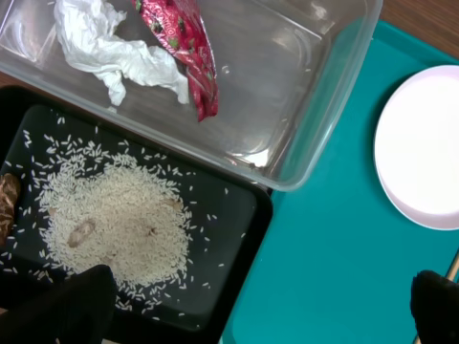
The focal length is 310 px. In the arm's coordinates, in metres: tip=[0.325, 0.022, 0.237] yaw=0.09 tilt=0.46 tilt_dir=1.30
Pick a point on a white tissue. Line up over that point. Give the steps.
White tissue: pixel (107, 56)
Going straight down, the gripper lands at: (226, 197)
Error right in the picture ≈ -0.106 m
Error up in the picture ≈ 0.129 m
Picture right, in the arm's axes = (cos(yaw), sin(yaw)) = (cos(0.09), sin(0.09)) = (0.996, 0.090)
Picture up, in the arm's axes = (-sin(yaw), cos(yaw)) = (-0.090, 0.996)
Move = error right · picture right + error up · picture up = -0.106 · (0.996, 0.090) + 0.129 · (-0.090, 0.996) = (-0.117, 0.119) m
Goal = tip + move = (0.325, 0.022) + (-0.117, 0.119) = (0.208, 0.141) m
Distance to move = √((-0.117)² + 0.119²) = 0.167 m
Lined up before moving (within 0.02 m)? 0.167 ≥ 0.02, so no
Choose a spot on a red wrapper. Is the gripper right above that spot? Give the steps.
Red wrapper: pixel (171, 15)
Going straight down, the gripper lands at: (226, 197)
Error right in the picture ≈ -0.052 m
Error up in the picture ≈ 0.171 m
Picture right, in the arm's axes = (cos(yaw), sin(yaw)) = (cos(0.09), sin(0.09)) = (0.996, 0.090)
Picture up, in the arm's axes = (-sin(yaw), cos(yaw)) = (-0.090, 0.996)
Move = error right · picture right + error up · picture up = -0.052 · (0.996, 0.090) + 0.171 · (-0.090, 0.996) = (-0.067, 0.166) m
Goal = tip + move = (0.325, 0.022) + (-0.067, 0.166) = (0.258, 0.188) m
Distance to move = √((-0.067)² + 0.166²) = 0.179 m
Lined up (within 0.02 m)? 0.179 ≥ 0.02, so no
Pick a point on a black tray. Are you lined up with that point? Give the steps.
Black tray: pixel (18, 110)
Going straight down, the gripper lands at: (226, 197)
Error right in the picture ≈ -0.197 m
Error up in the picture ≈ 0.086 m
Picture right, in the arm's axes = (cos(yaw), sin(yaw)) = (cos(0.09), sin(0.09)) = (0.996, 0.090)
Picture up, in the arm's axes = (-sin(yaw), cos(yaw)) = (-0.090, 0.996)
Move = error right · picture right + error up · picture up = -0.197 · (0.996, 0.090) + 0.086 · (-0.090, 0.996) = (-0.204, 0.068) m
Goal = tip + move = (0.325, 0.022) + (-0.204, 0.068) = (0.121, 0.090) m
Distance to move = √((-0.204)² + 0.068²) = 0.215 m
Lined up (within 0.02 m)? 0.215 ≥ 0.02, so no
